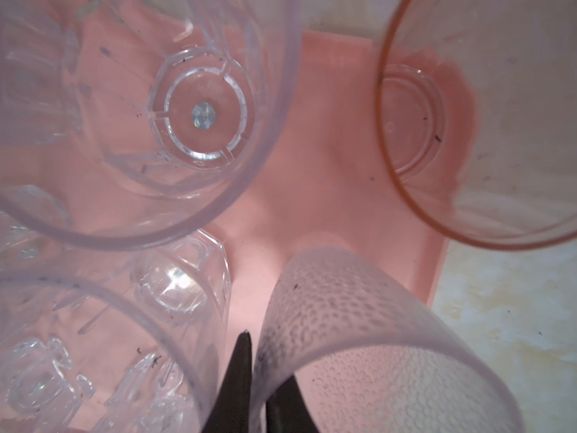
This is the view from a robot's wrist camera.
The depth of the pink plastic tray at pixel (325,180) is 13.8 cm.
